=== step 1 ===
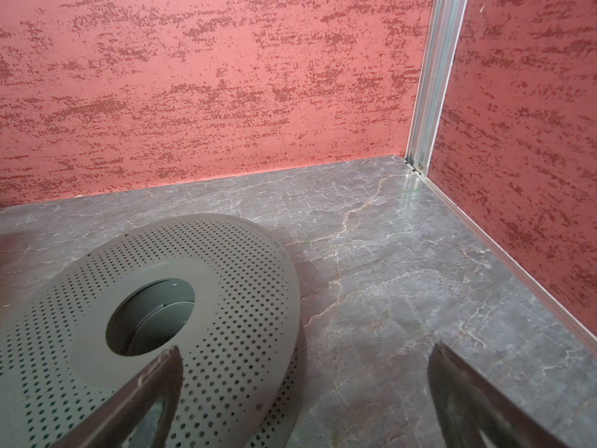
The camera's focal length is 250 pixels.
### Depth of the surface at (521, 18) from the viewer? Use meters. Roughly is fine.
0.27

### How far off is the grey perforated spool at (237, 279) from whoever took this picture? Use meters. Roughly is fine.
0.18

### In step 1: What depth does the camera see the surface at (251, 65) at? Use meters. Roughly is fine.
0.37

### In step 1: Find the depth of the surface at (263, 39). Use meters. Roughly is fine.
0.36

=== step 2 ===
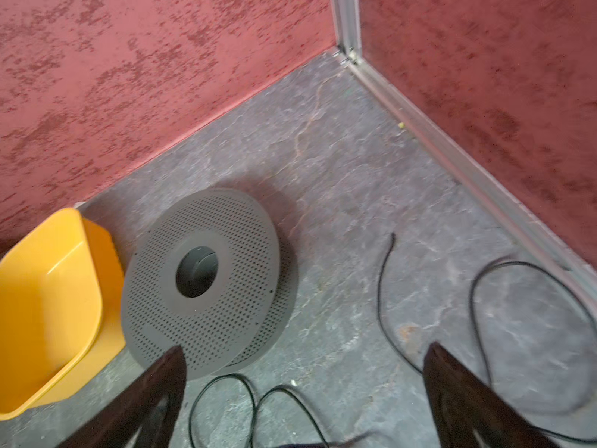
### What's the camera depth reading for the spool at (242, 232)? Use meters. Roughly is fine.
0.28

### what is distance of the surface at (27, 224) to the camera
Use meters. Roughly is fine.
0.52

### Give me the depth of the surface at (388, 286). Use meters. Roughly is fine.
0.28

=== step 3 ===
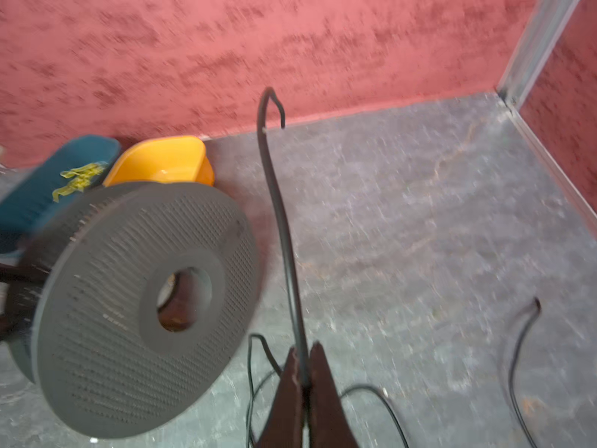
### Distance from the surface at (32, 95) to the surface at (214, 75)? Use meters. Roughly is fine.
0.37

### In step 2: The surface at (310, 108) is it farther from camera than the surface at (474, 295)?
Yep.

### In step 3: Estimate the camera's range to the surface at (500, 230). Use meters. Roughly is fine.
0.32

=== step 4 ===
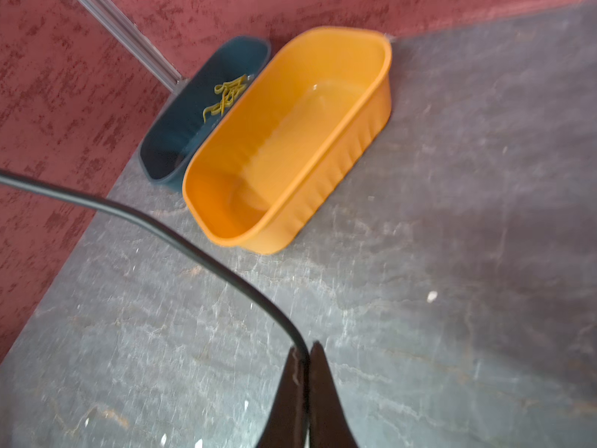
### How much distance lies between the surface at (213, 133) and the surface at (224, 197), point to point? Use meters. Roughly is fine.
0.08

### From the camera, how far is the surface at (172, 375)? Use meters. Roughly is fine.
0.28

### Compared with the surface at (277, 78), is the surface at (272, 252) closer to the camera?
Yep.

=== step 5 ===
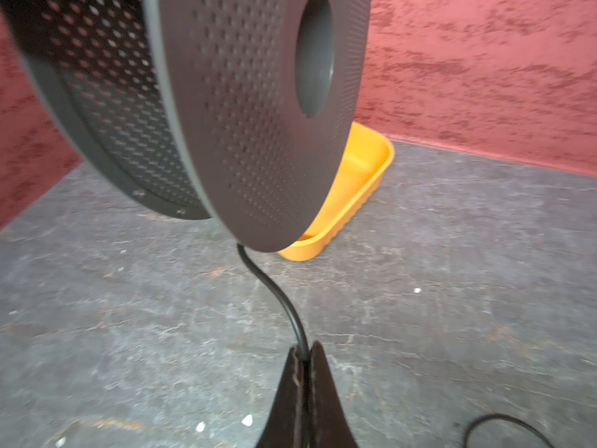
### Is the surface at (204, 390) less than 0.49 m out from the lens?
Yep.

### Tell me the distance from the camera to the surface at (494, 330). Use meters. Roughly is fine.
0.30

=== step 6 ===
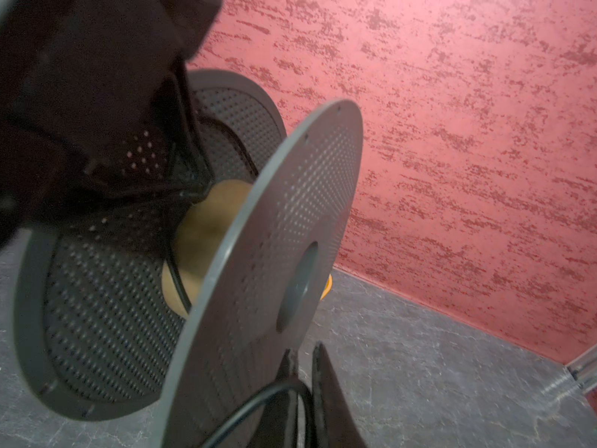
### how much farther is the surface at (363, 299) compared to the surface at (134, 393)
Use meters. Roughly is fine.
0.39

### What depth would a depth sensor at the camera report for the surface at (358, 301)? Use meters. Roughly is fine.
0.52

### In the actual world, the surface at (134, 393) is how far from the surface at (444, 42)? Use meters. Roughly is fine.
0.51

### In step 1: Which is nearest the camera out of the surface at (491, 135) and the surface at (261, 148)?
surface at (491, 135)

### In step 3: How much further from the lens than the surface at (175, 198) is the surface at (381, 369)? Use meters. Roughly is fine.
0.06

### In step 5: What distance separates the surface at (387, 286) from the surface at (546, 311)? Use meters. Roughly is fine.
0.18

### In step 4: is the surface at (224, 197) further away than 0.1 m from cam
Yep.

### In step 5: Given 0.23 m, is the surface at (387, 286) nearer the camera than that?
Nope.

